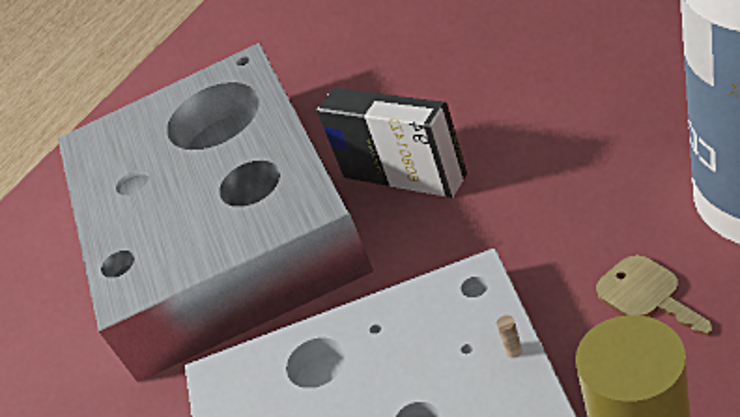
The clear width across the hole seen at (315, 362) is 2.5 centimeters.
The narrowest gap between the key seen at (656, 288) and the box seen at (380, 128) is 8.8 centimeters.
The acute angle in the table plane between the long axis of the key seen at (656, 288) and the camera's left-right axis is 51°.
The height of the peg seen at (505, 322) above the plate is 1.8 centimeters.
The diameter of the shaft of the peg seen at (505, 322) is 0.7 centimeters.
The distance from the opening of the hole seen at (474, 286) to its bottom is 0.9 centimeters.
